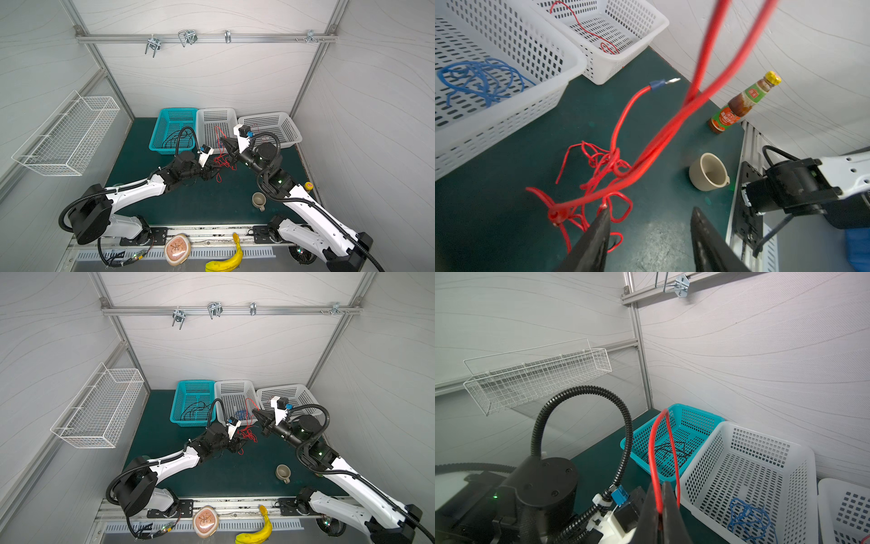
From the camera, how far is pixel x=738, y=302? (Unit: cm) 44.9 cm.
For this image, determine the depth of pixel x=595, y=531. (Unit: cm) 19.7 cm.
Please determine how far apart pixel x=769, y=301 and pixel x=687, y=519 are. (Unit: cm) 58.8 cm.
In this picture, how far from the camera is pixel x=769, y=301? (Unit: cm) 40.1 cm.
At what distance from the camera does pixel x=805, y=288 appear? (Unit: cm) 34.8 cm.
